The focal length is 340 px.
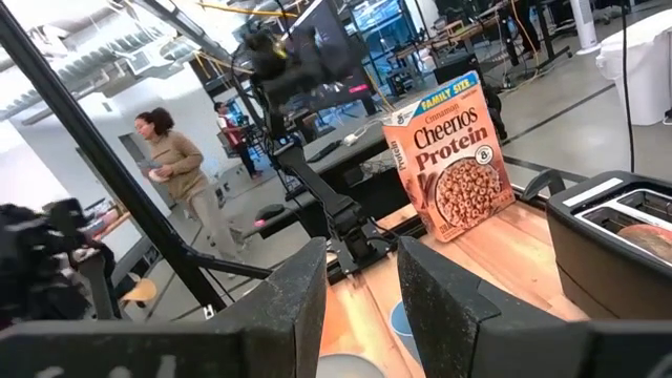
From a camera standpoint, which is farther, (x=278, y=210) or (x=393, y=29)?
(x=393, y=29)

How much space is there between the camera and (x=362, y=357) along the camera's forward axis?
55.8 centimetres

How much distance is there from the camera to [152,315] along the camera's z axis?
3336 mm

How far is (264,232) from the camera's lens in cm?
126.2

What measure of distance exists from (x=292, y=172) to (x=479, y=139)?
464 mm

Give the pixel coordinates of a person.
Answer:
(180, 169)

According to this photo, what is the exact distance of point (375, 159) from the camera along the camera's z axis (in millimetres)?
1297

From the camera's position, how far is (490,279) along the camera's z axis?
1.967 ft

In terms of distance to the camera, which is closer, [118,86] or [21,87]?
[21,87]

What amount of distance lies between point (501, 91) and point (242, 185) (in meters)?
3.746

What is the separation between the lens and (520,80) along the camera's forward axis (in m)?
4.271

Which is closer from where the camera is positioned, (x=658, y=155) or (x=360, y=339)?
(x=360, y=339)

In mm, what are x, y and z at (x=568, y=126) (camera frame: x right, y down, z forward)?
(2043, -569, 2920)

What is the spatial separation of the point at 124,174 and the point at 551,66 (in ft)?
17.341

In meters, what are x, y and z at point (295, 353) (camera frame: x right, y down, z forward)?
(-0.007, 0.029, 0.060)

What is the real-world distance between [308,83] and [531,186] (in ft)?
1.700

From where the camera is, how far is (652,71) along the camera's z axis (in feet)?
7.019

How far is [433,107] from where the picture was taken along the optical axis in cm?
67.3
